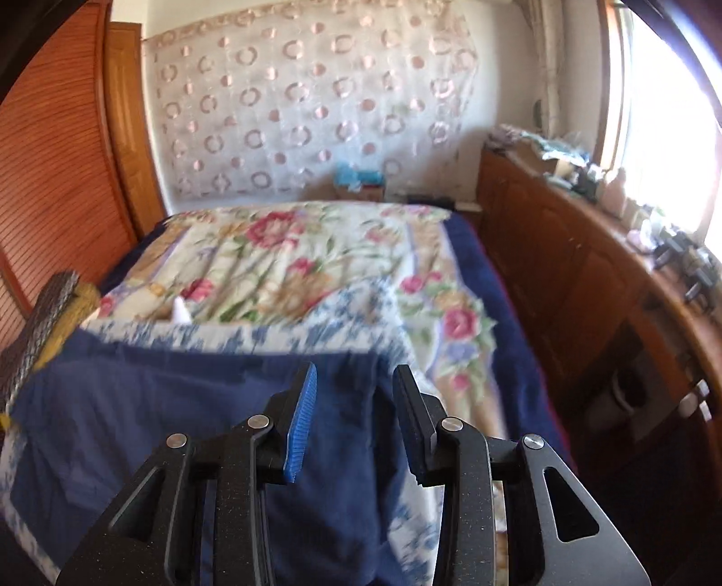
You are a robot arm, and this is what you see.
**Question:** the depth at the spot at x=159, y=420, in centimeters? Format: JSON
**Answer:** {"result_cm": 21.3}

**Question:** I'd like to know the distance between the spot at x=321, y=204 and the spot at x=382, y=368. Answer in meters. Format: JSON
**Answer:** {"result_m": 1.083}

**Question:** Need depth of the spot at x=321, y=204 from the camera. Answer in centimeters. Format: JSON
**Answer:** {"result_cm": 121.4}

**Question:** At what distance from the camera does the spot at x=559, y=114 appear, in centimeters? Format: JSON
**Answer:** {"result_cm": 102.4}

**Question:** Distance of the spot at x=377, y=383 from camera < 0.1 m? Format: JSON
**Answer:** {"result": false}

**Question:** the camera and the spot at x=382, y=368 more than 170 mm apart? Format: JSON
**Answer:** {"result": true}

